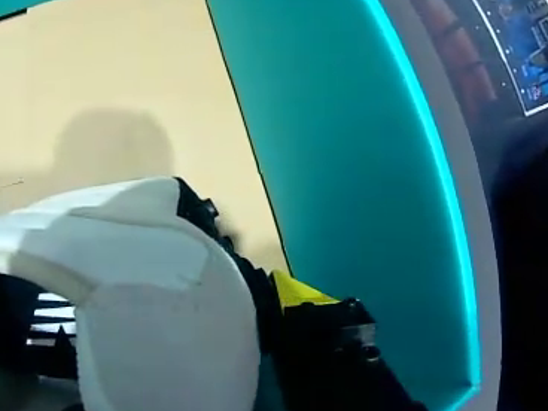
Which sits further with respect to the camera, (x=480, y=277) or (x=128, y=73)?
(x=480, y=277)

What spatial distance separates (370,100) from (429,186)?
0.037 meters

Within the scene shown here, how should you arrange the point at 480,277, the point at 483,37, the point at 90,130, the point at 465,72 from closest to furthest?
the point at 90,130, the point at 480,277, the point at 465,72, the point at 483,37

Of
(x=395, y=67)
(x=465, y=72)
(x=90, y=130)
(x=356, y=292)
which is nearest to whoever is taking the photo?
(x=395, y=67)

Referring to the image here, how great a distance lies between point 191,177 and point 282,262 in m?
0.082

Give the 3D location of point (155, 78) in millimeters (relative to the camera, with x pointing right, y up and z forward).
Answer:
(-79, 84, 188)

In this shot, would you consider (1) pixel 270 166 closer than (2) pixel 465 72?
Yes

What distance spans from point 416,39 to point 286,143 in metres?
0.274

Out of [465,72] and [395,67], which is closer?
[395,67]

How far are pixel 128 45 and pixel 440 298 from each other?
0.753 feet

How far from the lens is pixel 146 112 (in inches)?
7.25

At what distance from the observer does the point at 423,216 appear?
0.098 metres

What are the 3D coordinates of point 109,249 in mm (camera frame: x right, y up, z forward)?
(-35, -11, 62)

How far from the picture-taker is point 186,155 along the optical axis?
0.193 meters

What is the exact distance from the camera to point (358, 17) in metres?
0.092

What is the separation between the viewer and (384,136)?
4.08 inches

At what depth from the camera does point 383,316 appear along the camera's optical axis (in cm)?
13.2

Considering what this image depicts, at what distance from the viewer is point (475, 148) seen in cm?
34.0

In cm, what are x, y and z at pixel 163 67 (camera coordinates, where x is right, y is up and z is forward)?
(-7.5, 9.2, 19.0)

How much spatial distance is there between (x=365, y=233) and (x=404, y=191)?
3.2cm

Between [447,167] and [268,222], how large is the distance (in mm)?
136

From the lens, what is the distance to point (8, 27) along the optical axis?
0.142m

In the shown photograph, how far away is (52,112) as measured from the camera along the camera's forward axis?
159 millimetres
